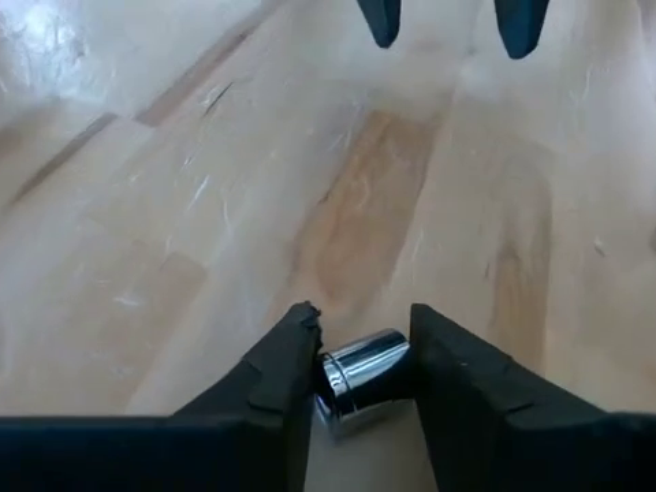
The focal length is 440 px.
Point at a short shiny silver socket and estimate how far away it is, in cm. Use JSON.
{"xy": [364, 387], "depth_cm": 7.7}
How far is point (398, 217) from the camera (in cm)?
10.5
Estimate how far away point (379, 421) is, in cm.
7.7
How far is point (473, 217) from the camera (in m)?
0.107
